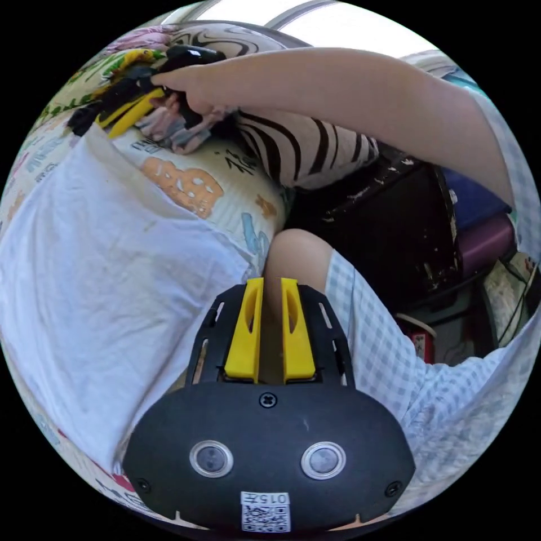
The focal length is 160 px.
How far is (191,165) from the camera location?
0.424ft

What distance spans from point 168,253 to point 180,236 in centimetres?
1.7

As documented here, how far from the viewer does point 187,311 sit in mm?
103

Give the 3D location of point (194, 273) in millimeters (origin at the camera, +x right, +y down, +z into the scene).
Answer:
(-59, -3, 111)

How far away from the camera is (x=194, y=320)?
106mm

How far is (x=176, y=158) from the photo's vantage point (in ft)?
0.397

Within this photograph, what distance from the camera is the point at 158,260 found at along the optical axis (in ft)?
0.295

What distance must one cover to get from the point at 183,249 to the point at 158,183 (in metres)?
0.071

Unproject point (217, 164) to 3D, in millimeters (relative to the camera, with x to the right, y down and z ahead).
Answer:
(-66, -131, 152)

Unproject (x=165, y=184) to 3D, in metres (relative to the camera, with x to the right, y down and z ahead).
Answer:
(-0.095, -0.081, 0.106)

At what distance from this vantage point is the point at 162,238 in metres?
0.096

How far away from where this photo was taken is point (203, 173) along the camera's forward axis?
0.136 m

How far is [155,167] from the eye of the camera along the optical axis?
102 millimetres

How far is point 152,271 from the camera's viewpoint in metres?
0.086
